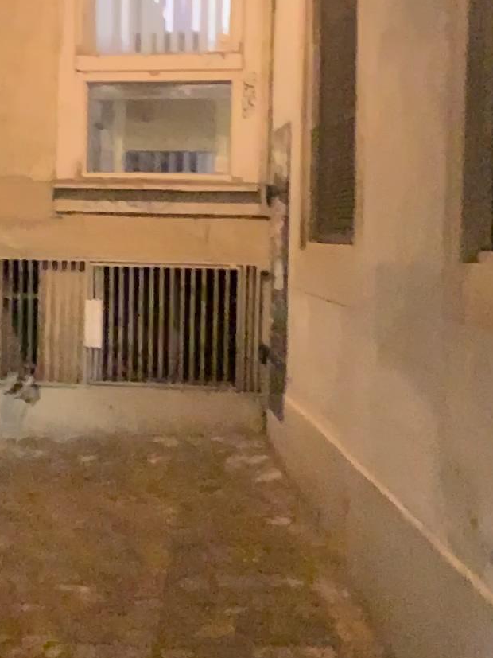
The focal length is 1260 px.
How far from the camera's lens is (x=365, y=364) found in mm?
3595

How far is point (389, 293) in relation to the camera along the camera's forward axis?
3.29m

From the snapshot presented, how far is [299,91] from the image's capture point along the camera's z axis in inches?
192

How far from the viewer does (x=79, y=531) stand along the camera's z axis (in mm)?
4175

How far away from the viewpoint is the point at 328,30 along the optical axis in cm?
483

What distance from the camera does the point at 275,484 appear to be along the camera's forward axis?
476 centimetres

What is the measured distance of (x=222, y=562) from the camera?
154 inches
